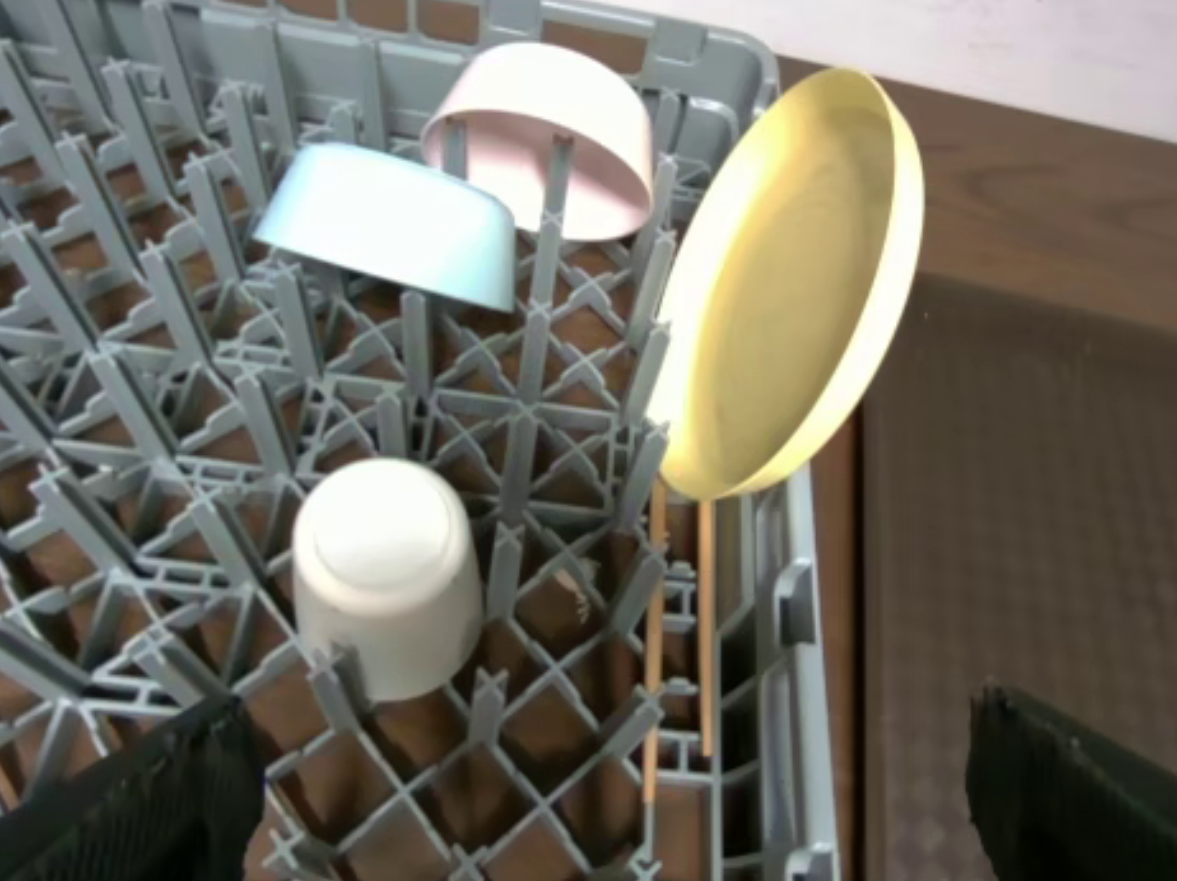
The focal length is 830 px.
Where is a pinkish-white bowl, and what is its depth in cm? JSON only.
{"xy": [536, 92], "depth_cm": 36.3}
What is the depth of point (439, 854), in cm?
32.2
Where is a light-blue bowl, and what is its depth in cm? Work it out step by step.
Pixel: (373, 212)
Edge pixels: (282, 186), (514, 254)
Apparent size = sqrt((514 - 282)^2 + (254 - 186)^2) = 242 px
True size ≈ 9.9 cm
Distance from the camera = focal length * true size / apparent size = 830 * 9.9 / 242 = 34.0 cm
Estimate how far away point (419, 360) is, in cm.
38.2
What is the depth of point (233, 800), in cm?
9.5
